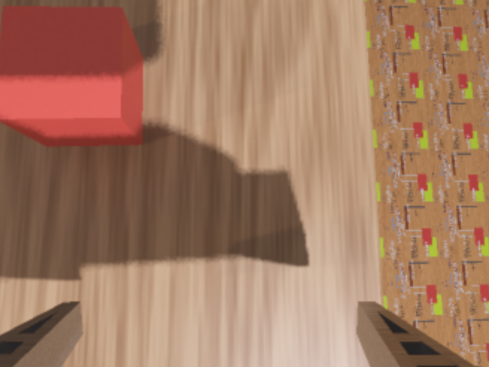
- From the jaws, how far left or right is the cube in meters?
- 0.045 meters to the left, more or less.
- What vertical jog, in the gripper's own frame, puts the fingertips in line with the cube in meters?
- I'd say 0.070 meters up.
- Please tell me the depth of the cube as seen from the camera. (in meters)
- Around 0.117 meters.
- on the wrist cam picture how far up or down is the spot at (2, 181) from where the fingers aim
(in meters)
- The spot at (2, 181) is 0.033 meters up.
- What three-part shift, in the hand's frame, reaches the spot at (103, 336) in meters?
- Move 0.043 meters to the left, 0.020 meters down and 0.022 meters forward.
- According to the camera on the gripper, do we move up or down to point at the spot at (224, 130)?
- The answer is up.
